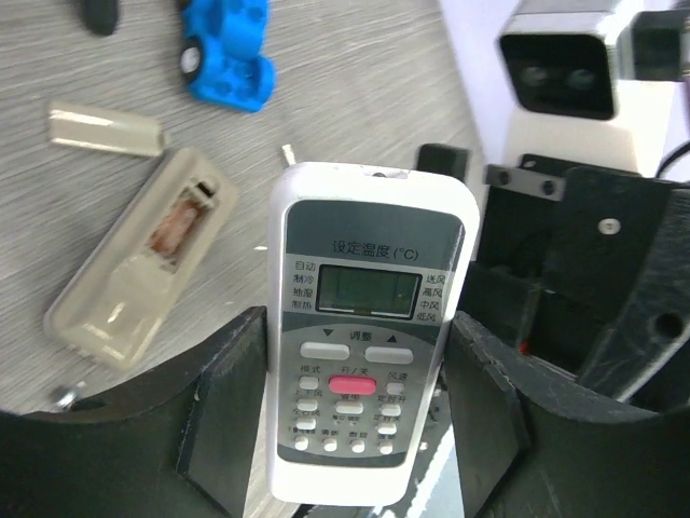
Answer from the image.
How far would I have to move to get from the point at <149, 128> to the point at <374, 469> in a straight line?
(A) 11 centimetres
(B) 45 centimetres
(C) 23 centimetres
C

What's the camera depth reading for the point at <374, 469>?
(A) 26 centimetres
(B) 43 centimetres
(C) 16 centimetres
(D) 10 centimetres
C

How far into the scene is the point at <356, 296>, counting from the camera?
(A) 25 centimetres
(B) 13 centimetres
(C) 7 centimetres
B

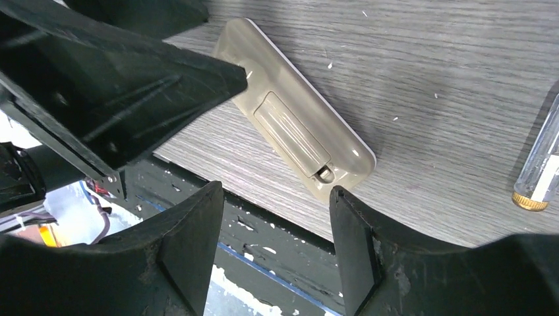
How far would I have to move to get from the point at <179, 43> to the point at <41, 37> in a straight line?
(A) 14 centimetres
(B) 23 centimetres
A

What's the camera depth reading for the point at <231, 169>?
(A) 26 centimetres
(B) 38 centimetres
A

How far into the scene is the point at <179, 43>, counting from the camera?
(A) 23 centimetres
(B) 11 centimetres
A

